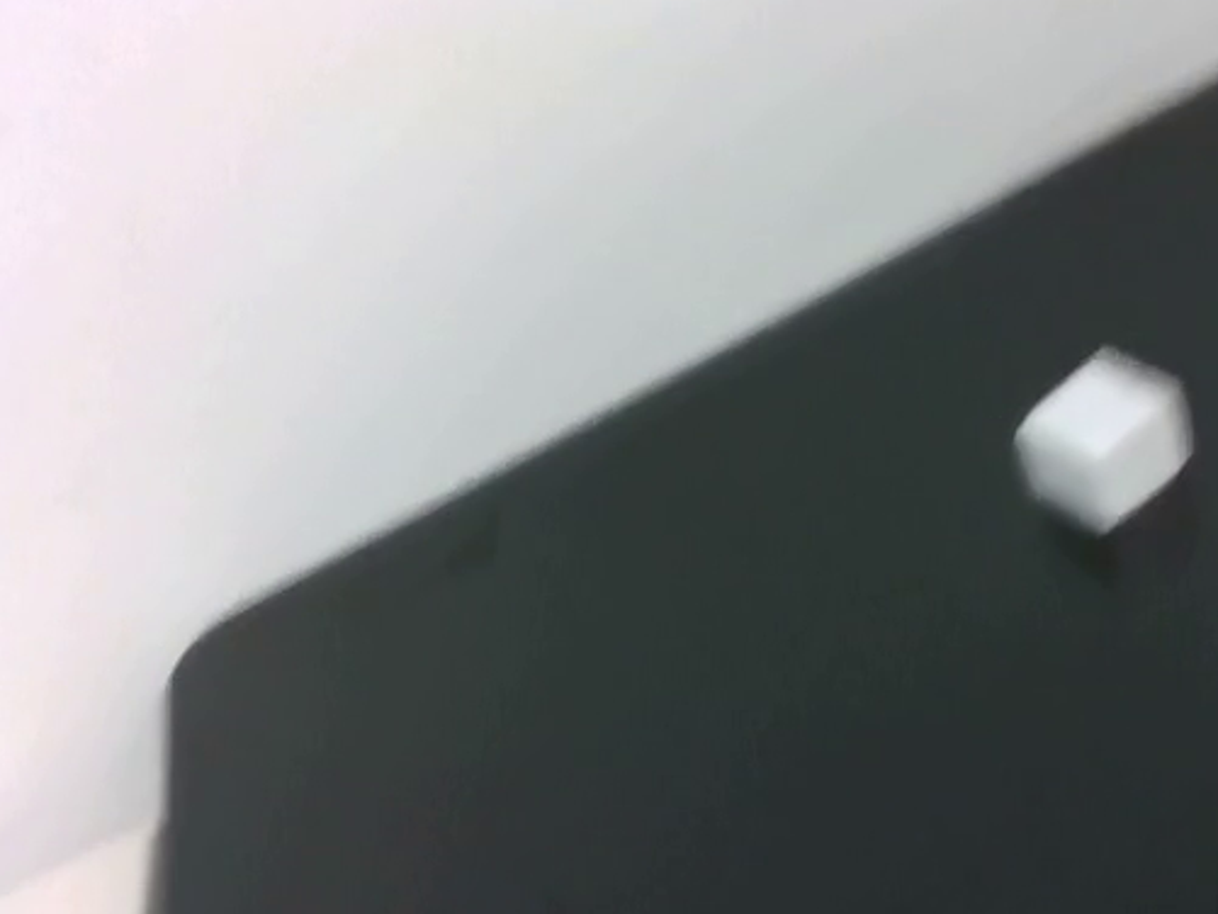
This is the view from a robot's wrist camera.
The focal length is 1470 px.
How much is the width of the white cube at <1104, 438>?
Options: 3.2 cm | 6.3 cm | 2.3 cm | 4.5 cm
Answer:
4.5 cm
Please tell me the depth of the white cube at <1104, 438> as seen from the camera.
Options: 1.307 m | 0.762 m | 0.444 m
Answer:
0.444 m
